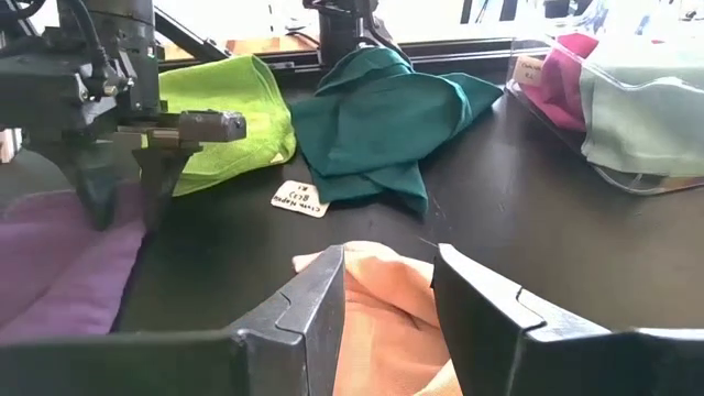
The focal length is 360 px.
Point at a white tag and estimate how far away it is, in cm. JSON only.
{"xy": [299, 198], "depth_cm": 31.2}
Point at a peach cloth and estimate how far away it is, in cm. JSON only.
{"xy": [384, 319], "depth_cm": 20.1}
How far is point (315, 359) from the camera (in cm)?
6.5
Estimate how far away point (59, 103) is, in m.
0.195
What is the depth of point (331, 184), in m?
0.315
